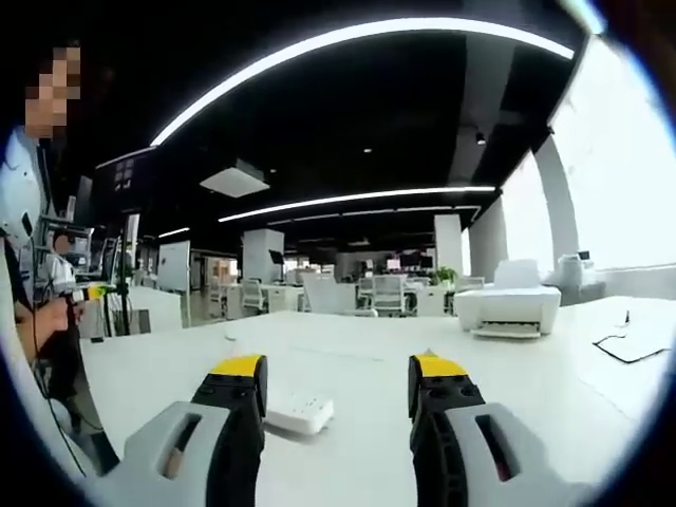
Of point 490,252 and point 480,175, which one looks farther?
point 490,252

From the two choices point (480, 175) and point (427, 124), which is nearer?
point (427, 124)

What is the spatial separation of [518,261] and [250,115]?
285.5 centimetres

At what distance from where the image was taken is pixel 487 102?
5.156ft

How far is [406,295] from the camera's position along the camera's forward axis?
3.246 meters

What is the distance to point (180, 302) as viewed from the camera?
1.833 meters

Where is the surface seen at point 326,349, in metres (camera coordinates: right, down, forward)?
(-0.032, 0.278, 0.633)

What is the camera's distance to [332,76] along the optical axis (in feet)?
5.302

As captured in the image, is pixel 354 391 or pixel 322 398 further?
pixel 354 391

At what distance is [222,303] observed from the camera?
4.343 m

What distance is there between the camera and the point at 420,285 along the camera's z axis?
11.506ft

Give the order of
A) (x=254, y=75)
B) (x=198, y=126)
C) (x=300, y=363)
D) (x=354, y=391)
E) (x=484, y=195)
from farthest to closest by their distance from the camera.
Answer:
1. (x=484, y=195)
2. (x=198, y=126)
3. (x=254, y=75)
4. (x=300, y=363)
5. (x=354, y=391)

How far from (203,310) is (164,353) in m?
5.219

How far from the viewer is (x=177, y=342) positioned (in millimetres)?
529

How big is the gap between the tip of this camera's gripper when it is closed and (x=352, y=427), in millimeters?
223

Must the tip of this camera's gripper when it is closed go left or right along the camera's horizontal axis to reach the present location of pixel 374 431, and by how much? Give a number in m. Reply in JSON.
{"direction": "right", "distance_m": 0.040}

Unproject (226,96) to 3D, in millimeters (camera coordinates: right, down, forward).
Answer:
(-1207, -1749, 1728)

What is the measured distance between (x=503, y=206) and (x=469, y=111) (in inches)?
101.78

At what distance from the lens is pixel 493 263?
13.689 feet

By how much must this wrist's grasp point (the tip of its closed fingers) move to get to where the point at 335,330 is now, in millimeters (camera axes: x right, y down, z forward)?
(-20, 250, 771)

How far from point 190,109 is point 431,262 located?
5798mm

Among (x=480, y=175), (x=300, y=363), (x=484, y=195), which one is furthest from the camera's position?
(x=484, y=195)

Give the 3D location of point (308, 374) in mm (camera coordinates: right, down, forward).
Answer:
(-63, 260, 443)

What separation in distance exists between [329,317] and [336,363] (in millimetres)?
681

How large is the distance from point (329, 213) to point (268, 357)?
200.19 inches

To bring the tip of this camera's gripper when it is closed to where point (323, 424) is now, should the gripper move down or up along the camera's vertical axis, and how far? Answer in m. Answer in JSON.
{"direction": "down", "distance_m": 0.172}

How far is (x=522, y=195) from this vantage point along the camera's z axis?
2643mm
